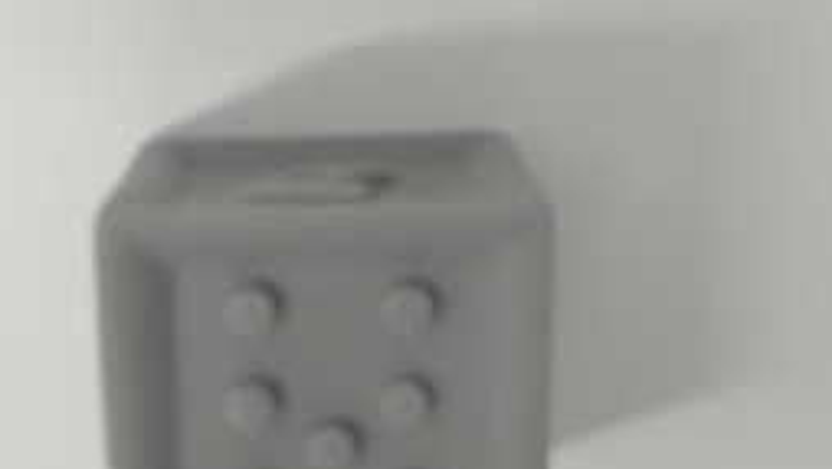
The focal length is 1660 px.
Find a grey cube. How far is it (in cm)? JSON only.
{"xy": [319, 303], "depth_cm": 20.4}
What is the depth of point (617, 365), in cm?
25.7
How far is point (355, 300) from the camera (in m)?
0.20
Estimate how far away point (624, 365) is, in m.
0.26
